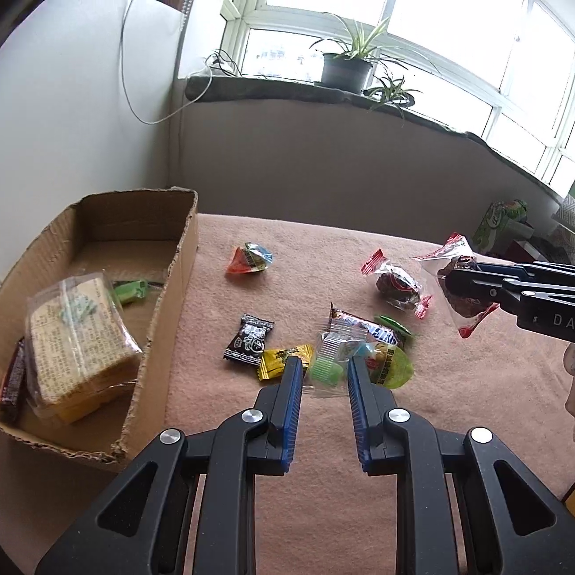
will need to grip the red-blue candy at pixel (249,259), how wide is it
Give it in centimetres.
4.2 centimetres
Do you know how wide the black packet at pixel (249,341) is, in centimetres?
2.4 centimetres
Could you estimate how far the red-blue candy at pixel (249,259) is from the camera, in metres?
0.260 metres
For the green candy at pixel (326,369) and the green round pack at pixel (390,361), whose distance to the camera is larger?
the green round pack
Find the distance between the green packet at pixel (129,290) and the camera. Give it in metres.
0.202 metres
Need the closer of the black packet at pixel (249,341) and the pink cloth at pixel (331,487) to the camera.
the pink cloth
